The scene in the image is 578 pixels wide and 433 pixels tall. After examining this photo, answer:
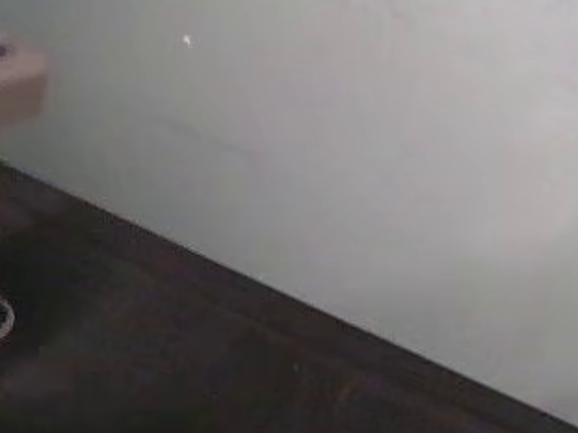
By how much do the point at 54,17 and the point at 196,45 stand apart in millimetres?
162

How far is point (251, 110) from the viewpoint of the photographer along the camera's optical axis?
0.735 metres

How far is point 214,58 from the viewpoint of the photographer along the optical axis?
73.0 cm

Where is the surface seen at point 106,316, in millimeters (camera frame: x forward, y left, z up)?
(376, 93, -52)

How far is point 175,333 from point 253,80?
0.395m

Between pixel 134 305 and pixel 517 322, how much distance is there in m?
0.452

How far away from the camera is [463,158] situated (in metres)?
0.681

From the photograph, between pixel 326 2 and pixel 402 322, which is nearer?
pixel 326 2

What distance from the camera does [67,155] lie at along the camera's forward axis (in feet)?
2.701

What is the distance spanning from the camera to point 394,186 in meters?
0.713

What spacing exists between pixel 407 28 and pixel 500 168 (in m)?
0.153

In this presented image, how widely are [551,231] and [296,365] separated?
1.257 ft

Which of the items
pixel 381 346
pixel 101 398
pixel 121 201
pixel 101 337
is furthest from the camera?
pixel 121 201

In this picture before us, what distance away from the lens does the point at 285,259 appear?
2.563 ft

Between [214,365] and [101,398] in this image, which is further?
[214,365]

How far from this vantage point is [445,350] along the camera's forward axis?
2.480 feet

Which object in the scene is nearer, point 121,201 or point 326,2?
point 326,2

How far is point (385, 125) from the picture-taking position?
27.38 inches

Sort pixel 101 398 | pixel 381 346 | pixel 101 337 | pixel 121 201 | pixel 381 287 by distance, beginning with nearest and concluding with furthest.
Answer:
pixel 101 398, pixel 101 337, pixel 381 346, pixel 381 287, pixel 121 201

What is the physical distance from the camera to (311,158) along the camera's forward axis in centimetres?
73.2

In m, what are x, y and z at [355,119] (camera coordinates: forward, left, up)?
(0.703, -0.065, 0.092)

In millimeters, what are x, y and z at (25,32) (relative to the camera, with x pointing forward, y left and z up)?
(787, 281, 196)

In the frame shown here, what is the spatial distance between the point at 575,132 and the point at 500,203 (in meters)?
0.093
